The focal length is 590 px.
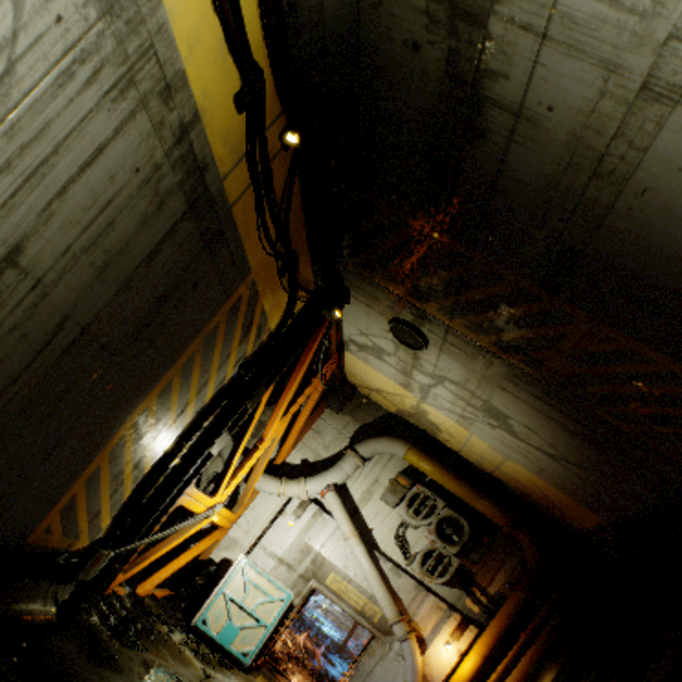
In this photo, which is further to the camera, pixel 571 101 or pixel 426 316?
pixel 426 316

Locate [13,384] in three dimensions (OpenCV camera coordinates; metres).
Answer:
(-2.96, 0.39, 4.98)

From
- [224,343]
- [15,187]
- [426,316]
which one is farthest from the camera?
[426,316]

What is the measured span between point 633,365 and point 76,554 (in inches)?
303

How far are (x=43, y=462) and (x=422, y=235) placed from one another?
5529 millimetres

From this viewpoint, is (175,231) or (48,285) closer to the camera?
(48,285)

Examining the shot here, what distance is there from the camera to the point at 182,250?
622 cm

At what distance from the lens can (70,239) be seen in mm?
4771

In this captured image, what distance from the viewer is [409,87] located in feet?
20.9

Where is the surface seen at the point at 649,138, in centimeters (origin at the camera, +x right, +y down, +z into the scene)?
(237, -152, 527)

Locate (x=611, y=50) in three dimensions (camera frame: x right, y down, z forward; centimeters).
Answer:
(191, -204, 493)

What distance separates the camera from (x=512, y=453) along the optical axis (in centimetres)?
1231

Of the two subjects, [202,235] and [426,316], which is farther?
[426,316]

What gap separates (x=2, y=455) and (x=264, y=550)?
925cm

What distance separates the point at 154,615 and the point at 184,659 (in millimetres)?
1271

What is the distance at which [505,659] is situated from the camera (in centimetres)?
1184

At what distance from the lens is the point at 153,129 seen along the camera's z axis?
16.4ft

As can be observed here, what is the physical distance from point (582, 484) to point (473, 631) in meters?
4.25

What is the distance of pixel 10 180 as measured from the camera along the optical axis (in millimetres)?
4028

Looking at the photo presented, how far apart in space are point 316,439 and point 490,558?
200 inches

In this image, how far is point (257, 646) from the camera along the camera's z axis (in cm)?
1227

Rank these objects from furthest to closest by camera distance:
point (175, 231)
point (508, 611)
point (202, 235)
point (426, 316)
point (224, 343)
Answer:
point (508, 611), point (426, 316), point (224, 343), point (202, 235), point (175, 231)

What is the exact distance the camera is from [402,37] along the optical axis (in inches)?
235
